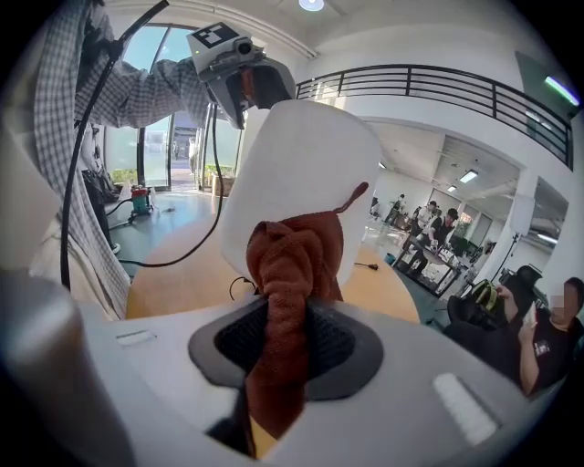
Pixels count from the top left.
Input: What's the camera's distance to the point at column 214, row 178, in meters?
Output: Around 3.04 metres.
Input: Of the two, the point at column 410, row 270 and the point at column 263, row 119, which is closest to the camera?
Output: The point at column 410, row 270.
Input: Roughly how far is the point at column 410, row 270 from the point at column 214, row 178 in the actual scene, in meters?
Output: Around 4.51 metres.
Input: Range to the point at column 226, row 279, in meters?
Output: Around 0.34 metres.
